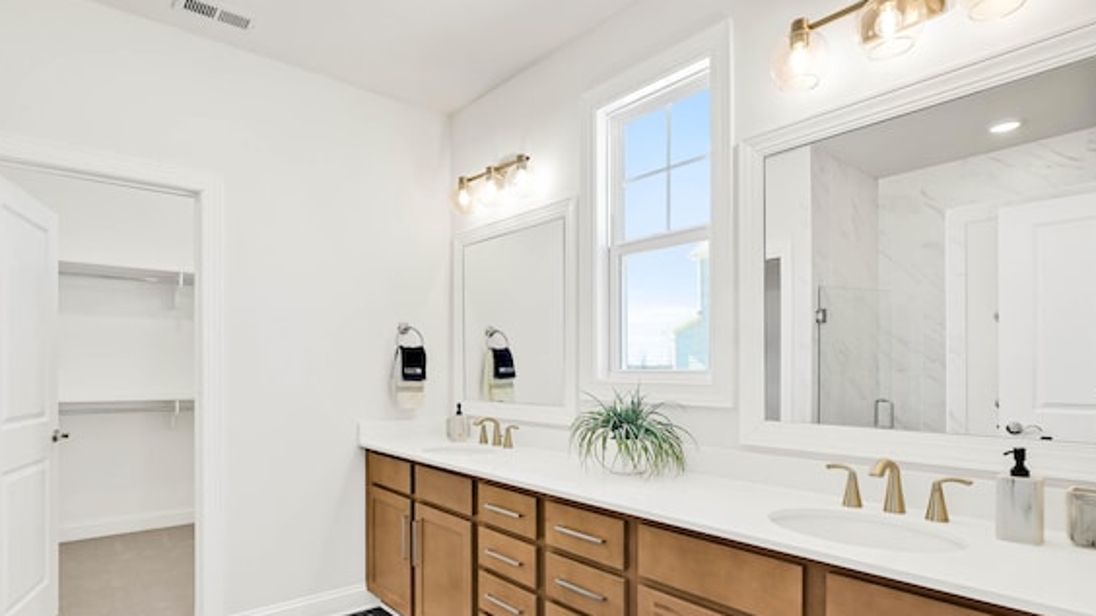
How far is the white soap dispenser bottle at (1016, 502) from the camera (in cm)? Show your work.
Opposite edges: (1019, 446), (1019, 544)
Actual size ≈ 21.7 cm
Size in the image = 544 − 446 = 98 px
Focal length ≈ 630 px
Distance = focal length × actual size ÷ size in the image = 630 × 21.7 ÷ 98 = 139.5 cm
